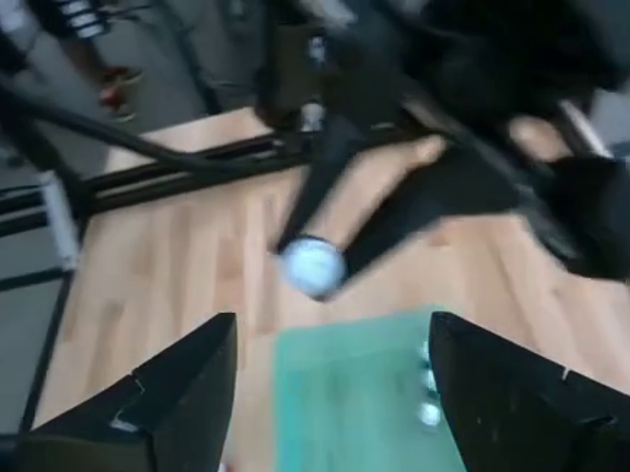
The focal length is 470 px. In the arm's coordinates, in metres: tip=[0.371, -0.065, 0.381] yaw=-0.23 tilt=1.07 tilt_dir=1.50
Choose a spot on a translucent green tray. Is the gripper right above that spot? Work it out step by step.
Translucent green tray: pixel (370, 468)
Going straight down, the gripper lands: below the image
Gap right in the image ≈ -0.052 m
Gap up in the image ≈ 0.075 m
Image right, in the arm's axes = (cos(yaw), sin(yaw)) = (cos(-0.23), sin(-0.23)) = (0.974, -0.228)
Image up, in the arm's axes = (-sin(yaw), cos(yaw)) = (0.228, 0.974)
Move = gap right × image right + gap up × image up = -0.052 × (0.974, -0.228) + 0.075 × (0.228, 0.974) = (-0.034, 0.085) m
New position = tip + move = (0.371, -0.065) + (-0.034, 0.085) = (0.337, 0.020) m
Distance to move = √((-0.034)² + 0.085²) = 0.092 m
Lined up (within 0.02 m)? 0.092 ≥ 0.02, so no
